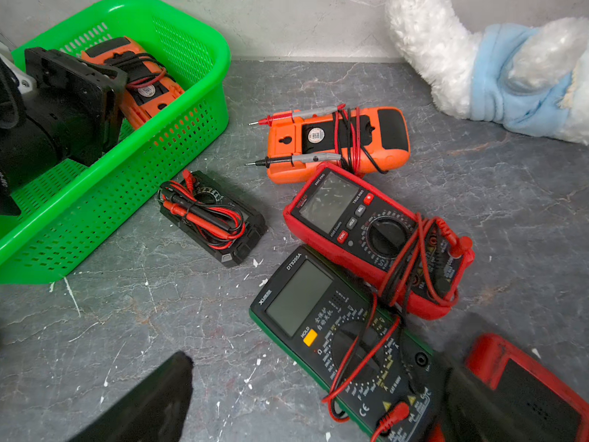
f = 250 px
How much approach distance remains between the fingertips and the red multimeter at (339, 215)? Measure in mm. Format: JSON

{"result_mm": 159}

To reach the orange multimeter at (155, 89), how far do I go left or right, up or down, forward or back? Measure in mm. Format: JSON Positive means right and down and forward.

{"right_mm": -214, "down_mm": -87, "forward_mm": 299}

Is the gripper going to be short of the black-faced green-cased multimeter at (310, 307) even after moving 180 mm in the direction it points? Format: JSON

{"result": false}

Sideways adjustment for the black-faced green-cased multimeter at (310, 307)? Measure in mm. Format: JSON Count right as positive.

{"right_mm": -7}

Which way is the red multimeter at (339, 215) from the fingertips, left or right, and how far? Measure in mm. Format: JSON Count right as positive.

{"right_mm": 22}

